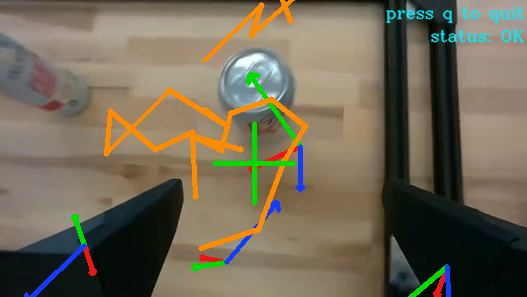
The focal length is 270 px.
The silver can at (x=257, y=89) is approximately 6.2cm in width.
